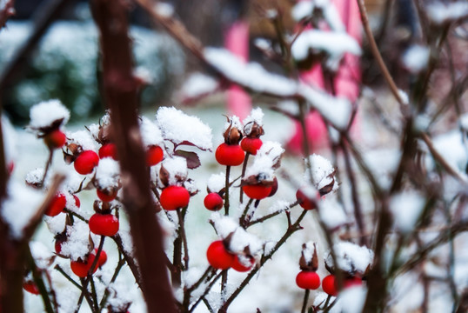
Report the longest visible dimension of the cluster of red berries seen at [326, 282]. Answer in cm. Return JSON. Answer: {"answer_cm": 2.8}
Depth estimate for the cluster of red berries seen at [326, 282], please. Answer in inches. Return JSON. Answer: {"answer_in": 13.2}
